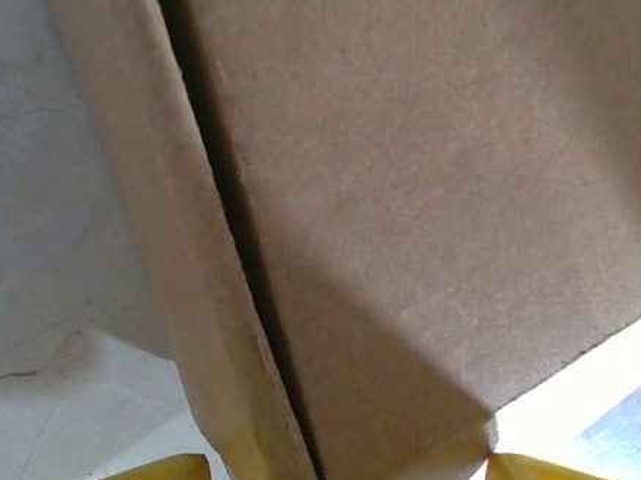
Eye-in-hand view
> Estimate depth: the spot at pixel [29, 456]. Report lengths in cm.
I'd estimate 9.6 cm.
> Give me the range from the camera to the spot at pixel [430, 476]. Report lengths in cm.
Roughly 8.0 cm.
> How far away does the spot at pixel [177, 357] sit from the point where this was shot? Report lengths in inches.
I'd estimate 4.0 in.
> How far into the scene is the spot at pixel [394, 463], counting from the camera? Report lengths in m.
Approximately 0.071 m.
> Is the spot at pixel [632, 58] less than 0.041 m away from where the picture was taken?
No.
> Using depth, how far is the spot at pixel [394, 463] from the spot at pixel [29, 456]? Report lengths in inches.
Close to 2.5 in.
